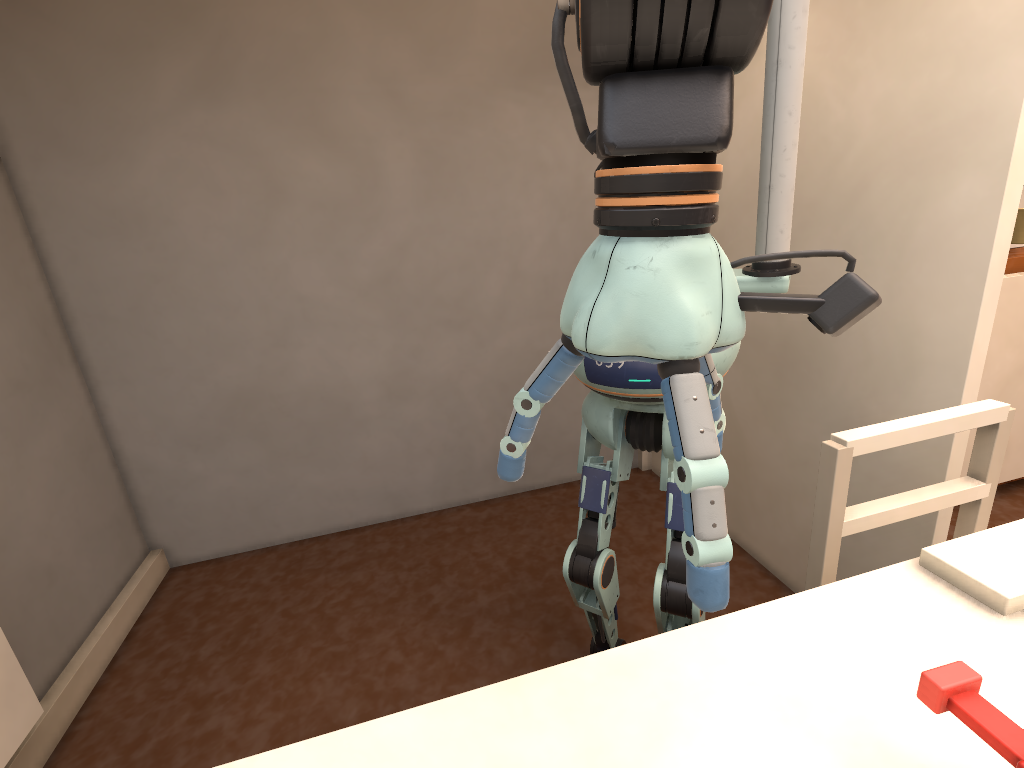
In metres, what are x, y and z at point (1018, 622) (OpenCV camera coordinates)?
(0.471, 0.222, 0.453)

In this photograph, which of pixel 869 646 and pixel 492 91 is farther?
pixel 492 91

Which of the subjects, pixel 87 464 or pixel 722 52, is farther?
pixel 87 464

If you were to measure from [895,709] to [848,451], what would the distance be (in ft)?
1.36

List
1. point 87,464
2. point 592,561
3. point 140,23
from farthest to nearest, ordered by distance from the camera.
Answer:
point 87,464 > point 140,23 > point 592,561

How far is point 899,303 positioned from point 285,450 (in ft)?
6.20

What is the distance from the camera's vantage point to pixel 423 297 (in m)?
1.80

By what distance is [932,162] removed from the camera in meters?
0.91

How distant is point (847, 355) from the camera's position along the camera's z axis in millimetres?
1153

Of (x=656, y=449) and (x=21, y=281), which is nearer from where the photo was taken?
(x=656, y=449)

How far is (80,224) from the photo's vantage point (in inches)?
58.44

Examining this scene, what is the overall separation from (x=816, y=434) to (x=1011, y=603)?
2.918 feet

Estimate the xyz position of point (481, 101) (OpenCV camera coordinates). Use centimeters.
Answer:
(-10.4, -96.5, 166.7)

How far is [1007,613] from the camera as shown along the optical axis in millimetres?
460

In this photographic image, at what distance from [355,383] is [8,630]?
3.545ft

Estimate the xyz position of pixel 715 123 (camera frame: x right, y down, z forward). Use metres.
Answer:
(0.085, -0.109, 0.204)

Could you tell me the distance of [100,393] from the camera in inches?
63.92

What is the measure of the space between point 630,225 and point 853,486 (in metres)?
1.29

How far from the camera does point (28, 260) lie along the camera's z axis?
143.8 cm

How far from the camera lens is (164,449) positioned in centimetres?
172.2

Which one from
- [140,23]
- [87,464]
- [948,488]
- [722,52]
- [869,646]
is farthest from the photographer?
[87,464]

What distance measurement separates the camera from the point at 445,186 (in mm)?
1713

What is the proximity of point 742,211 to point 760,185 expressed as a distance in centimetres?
69.6
